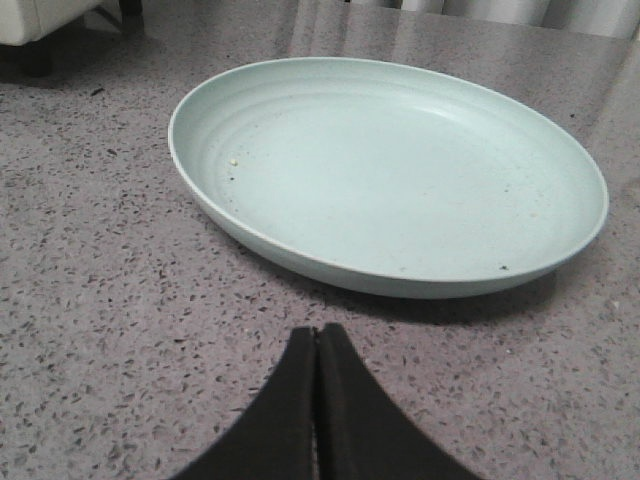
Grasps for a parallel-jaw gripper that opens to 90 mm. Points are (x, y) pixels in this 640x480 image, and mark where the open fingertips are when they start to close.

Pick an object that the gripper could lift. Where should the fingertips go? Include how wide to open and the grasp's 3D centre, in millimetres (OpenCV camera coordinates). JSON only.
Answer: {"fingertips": [[505, 178], [609, 188]], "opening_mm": 54, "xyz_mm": [120, -24, 252]}

